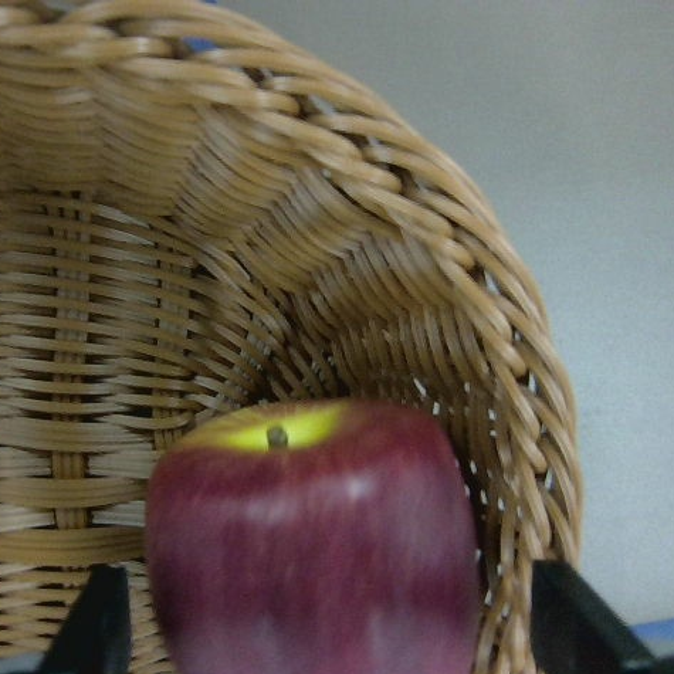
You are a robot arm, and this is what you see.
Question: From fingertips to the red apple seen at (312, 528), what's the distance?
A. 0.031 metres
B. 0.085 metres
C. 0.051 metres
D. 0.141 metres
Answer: A

